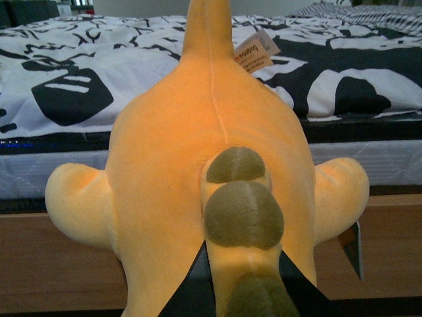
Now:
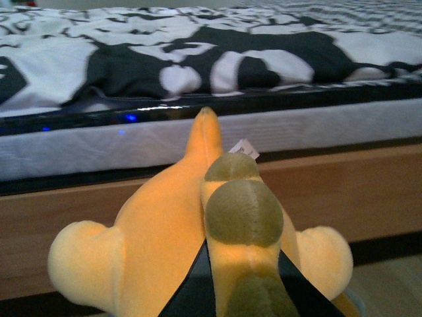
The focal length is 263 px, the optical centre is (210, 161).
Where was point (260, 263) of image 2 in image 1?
on the gripper
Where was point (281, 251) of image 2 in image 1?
on the gripper
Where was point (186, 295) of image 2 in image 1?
on the gripper
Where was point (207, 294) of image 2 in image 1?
on the gripper
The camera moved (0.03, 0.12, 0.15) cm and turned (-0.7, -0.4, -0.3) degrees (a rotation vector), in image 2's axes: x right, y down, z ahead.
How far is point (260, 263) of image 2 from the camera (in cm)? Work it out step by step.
In image 1: it moves with the camera, so can't triangulate
Depth ≈ 6.5 cm
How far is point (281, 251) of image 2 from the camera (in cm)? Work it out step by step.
In image 1: it moves with the camera, so can't triangulate
Depth ≈ 7.6 cm
